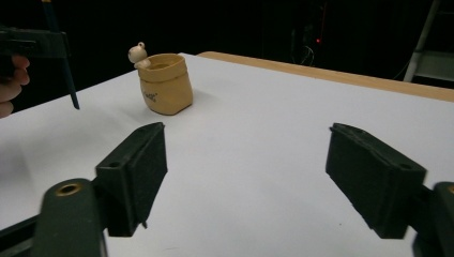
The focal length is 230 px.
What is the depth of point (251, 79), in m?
0.448
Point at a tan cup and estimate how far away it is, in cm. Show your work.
Pixel: (166, 88)
Edge pixels: (141, 90), (189, 78)
Apparent size = √((189 - 141)² + (90 - 78)²) = 49 px
Physical size ≈ 7.6 cm
Depth = focal length · physical size / apparent size = 230 · 7.6 / 49 = 35.7 cm
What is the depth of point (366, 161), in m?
0.079
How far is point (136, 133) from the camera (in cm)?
8.6
